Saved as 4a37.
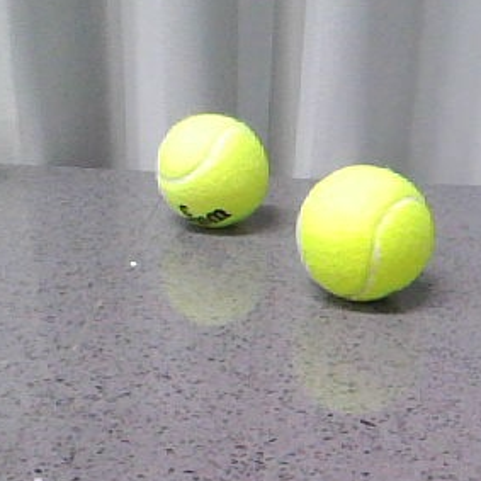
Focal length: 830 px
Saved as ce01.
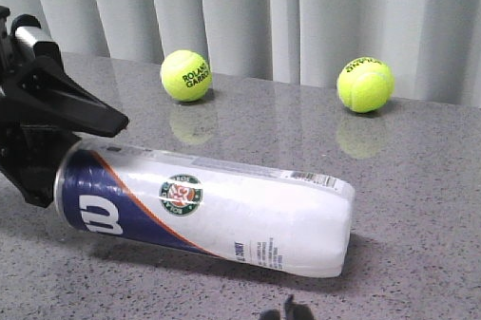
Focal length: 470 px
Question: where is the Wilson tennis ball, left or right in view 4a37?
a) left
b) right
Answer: b

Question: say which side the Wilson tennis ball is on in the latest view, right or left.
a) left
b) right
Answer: b

